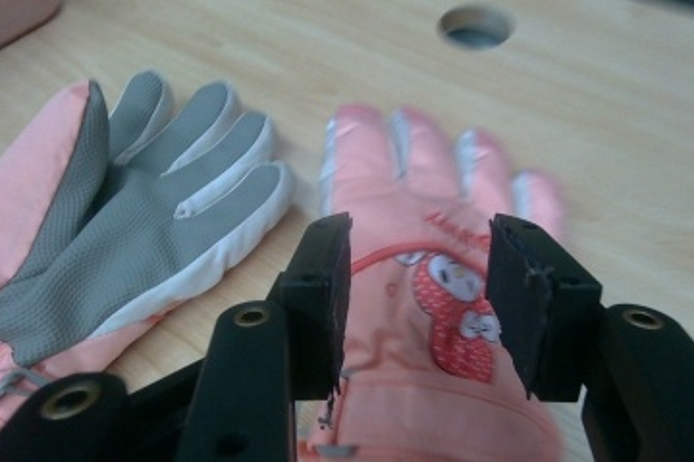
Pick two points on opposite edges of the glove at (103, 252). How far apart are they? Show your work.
Actual span ≈ 9.2 cm
Edge pixels: (18, 141), (155, 320)
Apparent span = √((155 - 18)² + (320 - 141)²) = 225 px
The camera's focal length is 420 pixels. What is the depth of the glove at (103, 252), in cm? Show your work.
Depth = focal length · actual span / apparent span = 420 · 9.2 / 225 = 17.2 cm
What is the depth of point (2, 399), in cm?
14.2
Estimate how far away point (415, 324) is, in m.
0.127
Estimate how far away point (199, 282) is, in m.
0.176
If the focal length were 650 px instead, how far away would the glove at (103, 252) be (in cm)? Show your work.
Depth = focal length · actual span / apparent span = 650 · 9.2 / 225 = 26.6 cm
